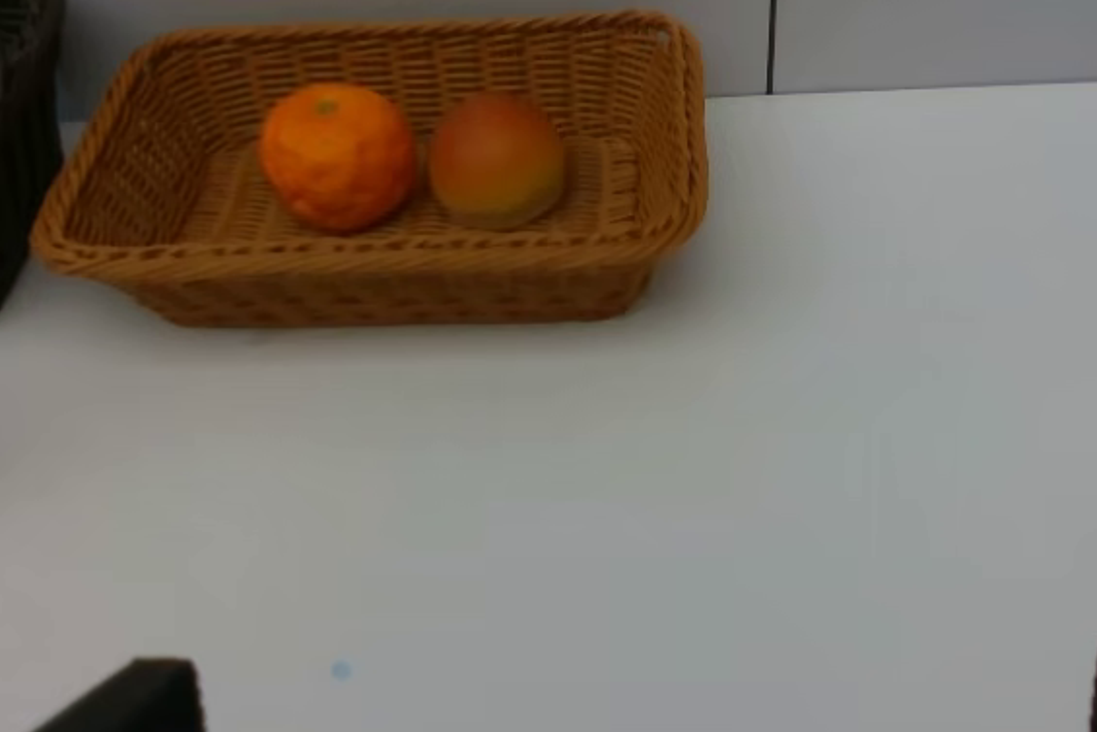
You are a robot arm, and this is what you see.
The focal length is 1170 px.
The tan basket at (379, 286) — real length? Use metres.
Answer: That's around 0.301 metres.
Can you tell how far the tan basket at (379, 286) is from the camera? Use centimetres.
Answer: 53.1 centimetres, roughly.
